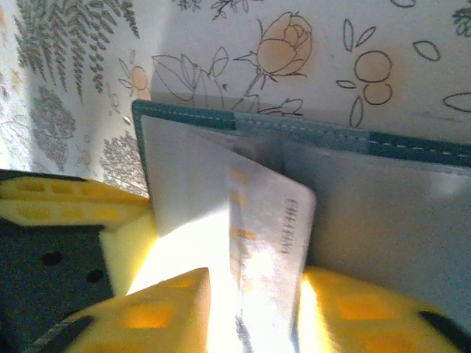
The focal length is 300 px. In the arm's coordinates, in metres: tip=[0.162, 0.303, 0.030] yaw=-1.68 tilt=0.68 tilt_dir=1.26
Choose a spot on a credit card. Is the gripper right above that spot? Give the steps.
Credit card: pixel (268, 236)
Going straight down, the gripper lands at: (260, 276)
Offset right in the image: about 0.003 m
Offset up in the image: about 0.016 m
Image right, in the arm's axes = (cos(yaw), sin(yaw)) = (cos(-1.68), sin(-1.68)) = (-0.109, -0.994)
Image up, in the arm's axes = (-sin(yaw), cos(yaw)) = (0.994, -0.109)
Move = offset right * image right + offset up * image up = 0.003 * (-0.109, -0.994) + 0.016 * (0.994, -0.109) = (0.016, -0.005) m
New position = tip + move = (0.162, 0.303) + (0.016, -0.005) = (0.178, 0.298) m
Distance to move = sqrt(0.016^2 + (-0.005)^2) = 0.017 m
Lined up (within 0.02 m)? 0.017 < 0.02, so yes
